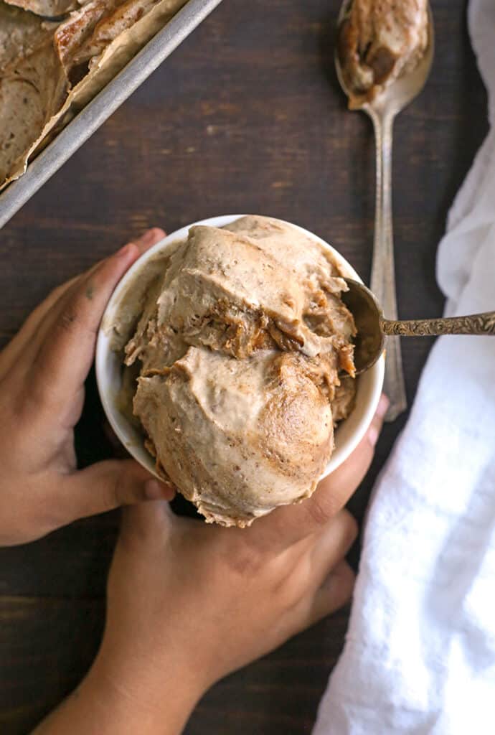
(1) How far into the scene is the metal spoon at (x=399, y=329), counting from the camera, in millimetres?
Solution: 409 millimetres
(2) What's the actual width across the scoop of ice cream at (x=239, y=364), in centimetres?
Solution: 7.5 centimetres
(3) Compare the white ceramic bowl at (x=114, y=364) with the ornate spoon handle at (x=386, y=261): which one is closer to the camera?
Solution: the white ceramic bowl
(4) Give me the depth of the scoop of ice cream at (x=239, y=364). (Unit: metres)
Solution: 0.391 metres
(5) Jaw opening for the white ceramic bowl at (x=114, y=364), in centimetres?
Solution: 10.2 centimetres
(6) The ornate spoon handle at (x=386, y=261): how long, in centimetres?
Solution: 13.2 centimetres
